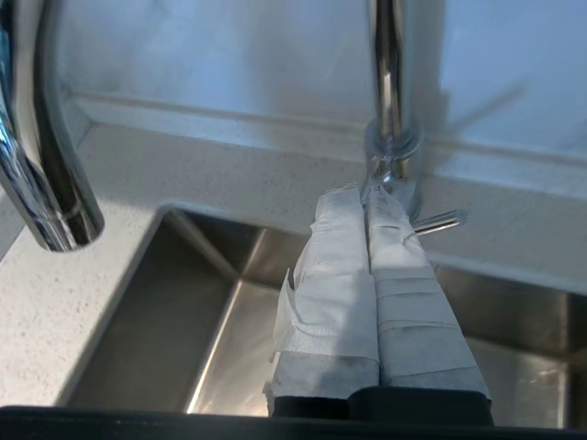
1. The spot at 247,351 is how far from the camera?
55.9 centimetres
2. 10 centimetres: is the spot at 397,98 farther than that from the camera?
yes
3. Looking at this photo, what's the depth of the spot at 275,140?
40.7 centimetres
